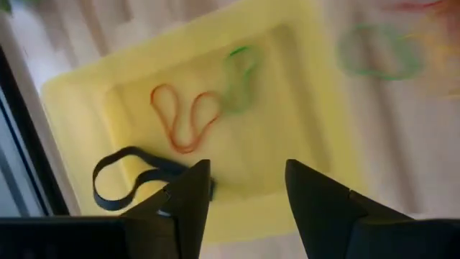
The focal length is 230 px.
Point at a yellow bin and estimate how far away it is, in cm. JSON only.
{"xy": [292, 125], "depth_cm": 24.4}
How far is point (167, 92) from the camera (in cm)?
26.4
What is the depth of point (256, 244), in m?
0.27
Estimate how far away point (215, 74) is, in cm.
25.2
